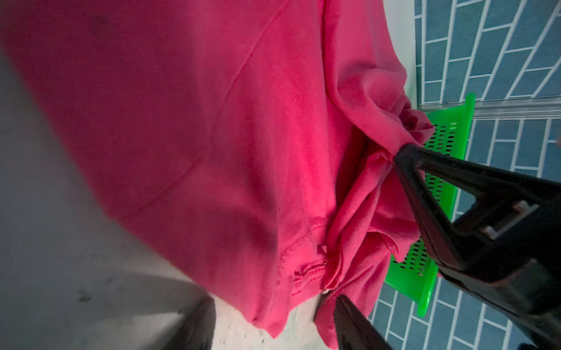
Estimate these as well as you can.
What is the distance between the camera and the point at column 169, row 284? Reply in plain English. Close to 8.0 centimeters.
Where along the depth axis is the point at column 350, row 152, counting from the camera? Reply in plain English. The depth is 17.1 centimeters.
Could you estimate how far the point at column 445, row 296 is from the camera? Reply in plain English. Roughly 49.2 centimeters.
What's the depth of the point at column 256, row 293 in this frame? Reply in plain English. It's about 10.8 centimeters away.
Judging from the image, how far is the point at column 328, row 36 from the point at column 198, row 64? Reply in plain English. roughly 9.0 centimeters
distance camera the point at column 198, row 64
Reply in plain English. I'd estimate 6.8 centimeters.
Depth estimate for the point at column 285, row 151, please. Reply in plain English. Roughly 11.4 centimeters.
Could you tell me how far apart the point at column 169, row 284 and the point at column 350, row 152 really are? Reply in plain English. Around 15.7 centimeters.
